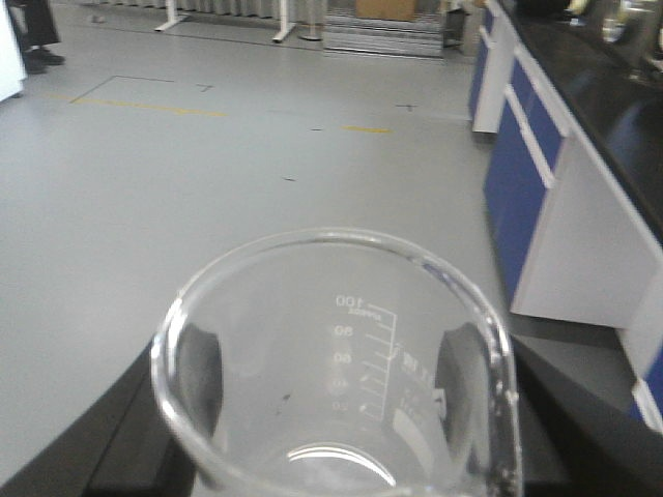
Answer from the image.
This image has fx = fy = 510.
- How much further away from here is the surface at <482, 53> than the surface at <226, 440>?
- 264cm.
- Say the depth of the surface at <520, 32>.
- 181cm.
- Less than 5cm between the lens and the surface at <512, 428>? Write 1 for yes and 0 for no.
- 0
